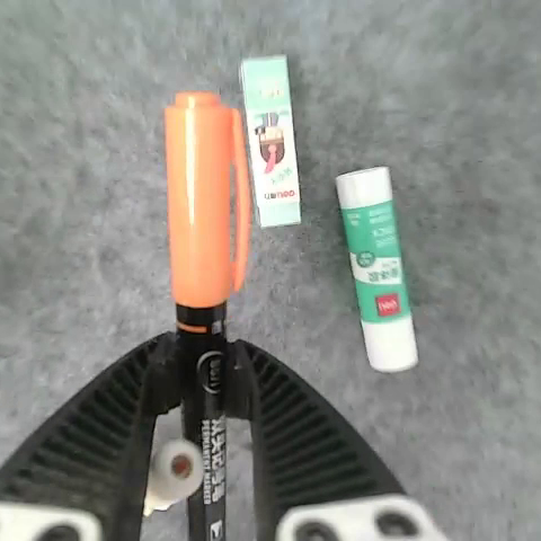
(1) What's the grasp width for the glue stick? Tell me briefly.
Solution: 0.019 metres or so.
(2) What is the length of the glue stick at its widest or tallest, whichever is longer? Tell me briefly.
Solution: Roughly 0.082 metres.
(3) What depth would a depth sensor at the camera report for the small green box? Answer in a sentence.
Solution: The small green box sits about 0.186 metres away.
(4) How far is the small green box located at column 271, row 141 from the marker located at column 204, row 214? Tell me briefly.
Solution: 0.085 metres or so.
